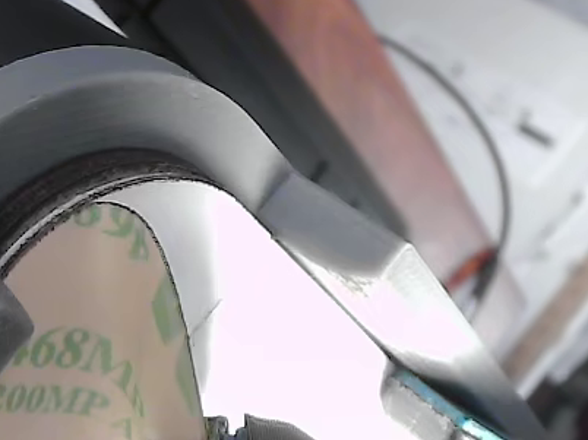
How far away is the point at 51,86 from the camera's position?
0.104 meters

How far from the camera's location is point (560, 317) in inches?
61.73

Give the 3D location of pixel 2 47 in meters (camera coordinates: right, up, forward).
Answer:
(-0.035, 0.021, 0.115)

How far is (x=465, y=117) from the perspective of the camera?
5.668ft

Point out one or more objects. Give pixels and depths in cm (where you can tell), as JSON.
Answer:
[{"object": "grey fixture", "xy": [19, 127], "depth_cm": 10.2}, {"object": "protective film", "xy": [63, 363]}]

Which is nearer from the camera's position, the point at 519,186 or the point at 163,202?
the point at 163,202

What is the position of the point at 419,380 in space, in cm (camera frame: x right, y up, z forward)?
(2.0, -2.6, 15.9)

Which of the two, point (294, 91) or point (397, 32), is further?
point (397, 32)

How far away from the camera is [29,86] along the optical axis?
0.341 ft

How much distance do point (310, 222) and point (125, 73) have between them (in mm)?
34

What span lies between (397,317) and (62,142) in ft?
0.169

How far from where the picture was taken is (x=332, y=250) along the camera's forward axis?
0.127 m

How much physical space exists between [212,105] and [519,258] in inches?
60.87

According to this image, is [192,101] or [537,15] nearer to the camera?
[192,101]

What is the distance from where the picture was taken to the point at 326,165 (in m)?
0.679

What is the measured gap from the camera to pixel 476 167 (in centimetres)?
168.9

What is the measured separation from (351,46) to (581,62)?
4.315 ft

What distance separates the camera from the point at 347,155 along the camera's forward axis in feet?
2.265
